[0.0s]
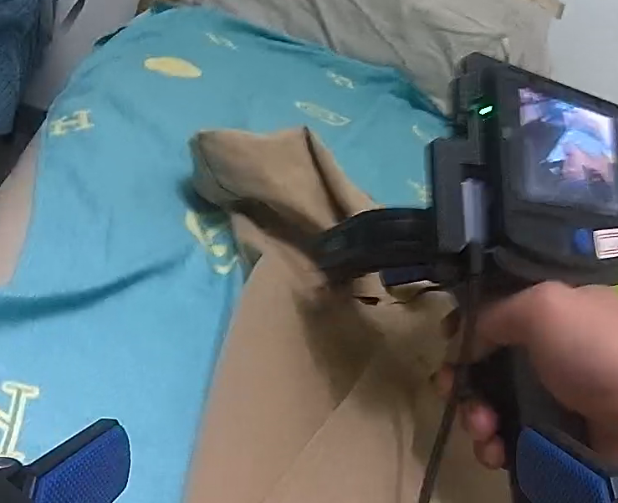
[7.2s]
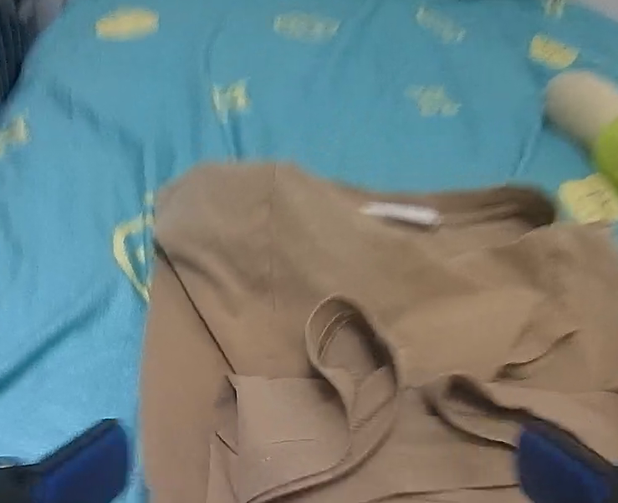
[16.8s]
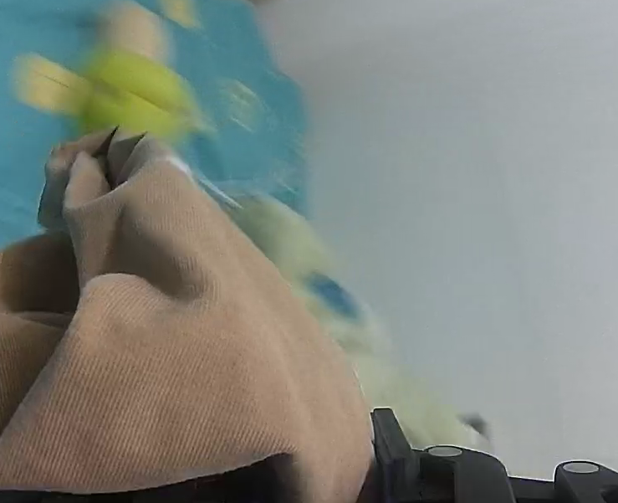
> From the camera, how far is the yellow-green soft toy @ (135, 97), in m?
around 0.60 metres
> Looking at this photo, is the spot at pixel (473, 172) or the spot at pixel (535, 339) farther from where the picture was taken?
the spot at pixel (473, 172)
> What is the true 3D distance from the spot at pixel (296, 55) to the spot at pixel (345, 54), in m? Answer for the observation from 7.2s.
around 0.05 metres
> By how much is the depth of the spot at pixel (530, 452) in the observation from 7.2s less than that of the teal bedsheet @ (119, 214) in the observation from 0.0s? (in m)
0.27 metres
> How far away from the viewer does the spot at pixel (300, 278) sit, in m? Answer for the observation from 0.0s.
around 0.36 metres
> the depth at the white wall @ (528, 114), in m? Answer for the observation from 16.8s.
around 1.09 metres
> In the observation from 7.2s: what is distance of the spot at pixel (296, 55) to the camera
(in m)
around 0.60 metres
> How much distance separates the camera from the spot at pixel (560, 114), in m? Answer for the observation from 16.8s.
around 1.06 metres
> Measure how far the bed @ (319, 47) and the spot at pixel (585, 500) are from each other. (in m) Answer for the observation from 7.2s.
around 0.58 metres
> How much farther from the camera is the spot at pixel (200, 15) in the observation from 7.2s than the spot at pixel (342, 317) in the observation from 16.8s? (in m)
0.10 metres
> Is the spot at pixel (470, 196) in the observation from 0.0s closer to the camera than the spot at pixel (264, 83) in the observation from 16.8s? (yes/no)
yes
